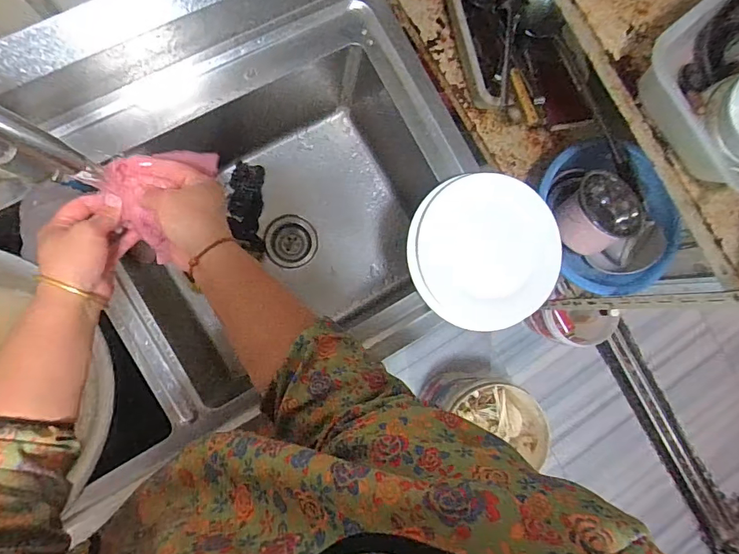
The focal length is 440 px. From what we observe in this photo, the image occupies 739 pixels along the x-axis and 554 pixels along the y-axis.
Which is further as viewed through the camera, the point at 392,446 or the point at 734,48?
the point at 734,48

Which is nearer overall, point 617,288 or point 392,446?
point 392,446

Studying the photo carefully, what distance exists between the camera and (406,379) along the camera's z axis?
1472 mm

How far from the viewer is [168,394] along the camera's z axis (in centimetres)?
65.3

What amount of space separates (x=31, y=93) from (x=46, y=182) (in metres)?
0.12

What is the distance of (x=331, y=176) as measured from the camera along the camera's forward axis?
37.41 inches

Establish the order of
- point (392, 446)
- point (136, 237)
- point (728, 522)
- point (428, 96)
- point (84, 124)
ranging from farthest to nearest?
1. point (728, 522)
2. point (428, 96)
3. point (84, 124)
4. point (136, 237)
5. point (392, 446)

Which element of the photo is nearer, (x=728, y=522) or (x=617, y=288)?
(x=617, y=288)

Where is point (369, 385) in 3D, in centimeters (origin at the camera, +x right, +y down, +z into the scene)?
(0.0, 9.1, 37.1)

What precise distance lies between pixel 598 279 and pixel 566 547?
884 millimetres

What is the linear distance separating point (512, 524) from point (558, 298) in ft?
3.22

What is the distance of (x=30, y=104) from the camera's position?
0.59 meters

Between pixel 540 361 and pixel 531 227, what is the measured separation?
0.92 meters

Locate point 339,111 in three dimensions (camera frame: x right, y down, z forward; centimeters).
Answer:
(-6.4, -35.9, 95.7)

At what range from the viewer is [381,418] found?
33.4 cm

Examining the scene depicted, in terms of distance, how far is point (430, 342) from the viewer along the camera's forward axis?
1.45 metres

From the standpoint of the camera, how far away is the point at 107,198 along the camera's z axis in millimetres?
469

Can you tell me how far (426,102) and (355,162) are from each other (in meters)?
0.25

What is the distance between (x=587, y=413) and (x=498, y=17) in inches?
50.47

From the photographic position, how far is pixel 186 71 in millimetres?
686

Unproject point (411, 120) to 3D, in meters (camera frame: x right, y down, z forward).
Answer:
(0.069, -0.259, 0.732)

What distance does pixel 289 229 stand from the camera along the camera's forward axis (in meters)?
0.95

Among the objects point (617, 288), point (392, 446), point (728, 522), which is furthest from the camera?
point (728, 522)
